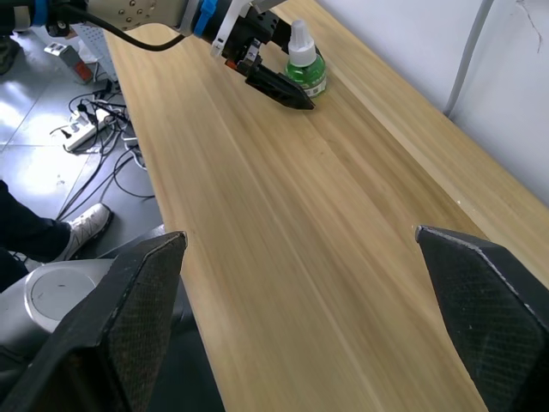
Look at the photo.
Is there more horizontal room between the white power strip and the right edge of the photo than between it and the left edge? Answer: Yes.
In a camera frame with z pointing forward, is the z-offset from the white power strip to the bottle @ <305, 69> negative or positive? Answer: Negative.
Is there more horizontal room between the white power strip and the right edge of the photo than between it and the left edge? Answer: Yes.
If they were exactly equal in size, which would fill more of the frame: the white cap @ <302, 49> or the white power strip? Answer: The white cap.
